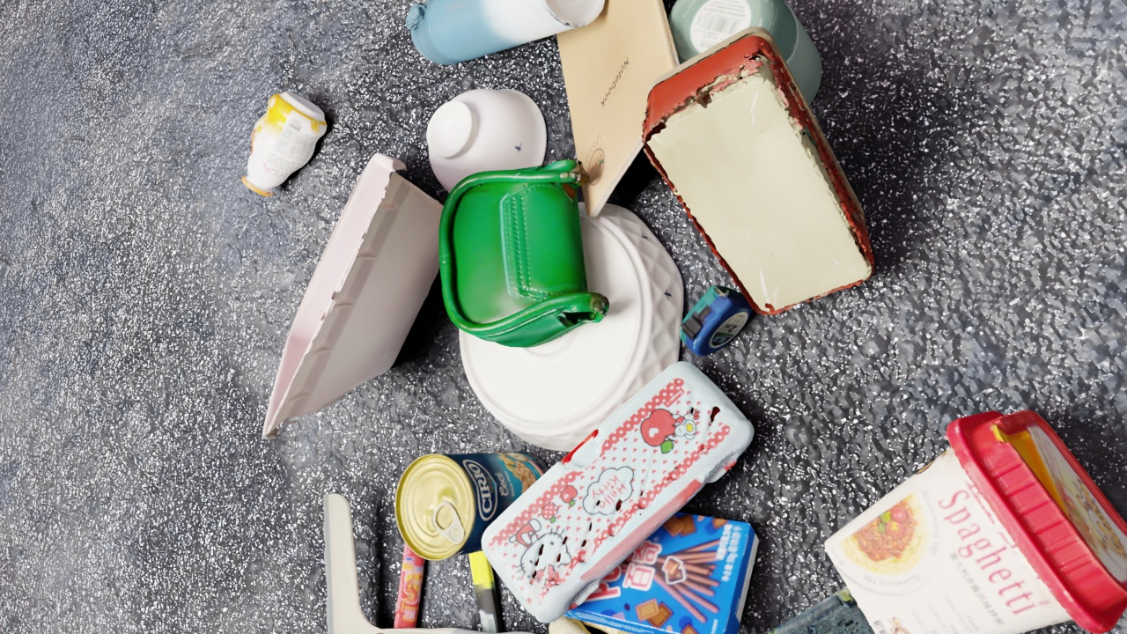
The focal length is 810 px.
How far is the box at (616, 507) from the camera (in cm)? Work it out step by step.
Edge pixels: (506, 586), (722, 391)
Actual span ≈ 20.3 cm
Span in the image = sqrt((722 - 506)^2 + (586 - 391)^2) = 291 px
Depth = focal length * actual span / span in the image = 810 * 20.3 / 291 = 56.5 cm
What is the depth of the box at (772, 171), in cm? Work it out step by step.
Edge pixels: (693, 59), (823, 296)
Actual span ≈ 16.8 cm
Span in the image = sqrt((823 - 693)^2 + (296 - 59)^2) = 270 px
Depth = focal length * actual span / span in the image = 810 * 16.8 / 270 = 50.4 cm
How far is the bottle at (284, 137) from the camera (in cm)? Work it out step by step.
Edge pixels: (307, 99), (254, 192)
Actual span ≈ 11.4 cm
Span in the image = sqrt((307 - 254)^2 + (192 - 99)^2) = 107 px
Depth = focal length * actual span / span in the image = 810 * 11.4 / 107 = 86.3 cm
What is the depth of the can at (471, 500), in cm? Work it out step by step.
Edge pixels: (401, 475), (541, 475)
Actual span ≈ 10.8 cm
Span in the image = 541 - 401 = 140 px
Depth = focal length * actual span / span in the image = 810 * 10.8 / 140 = 62.5 cm
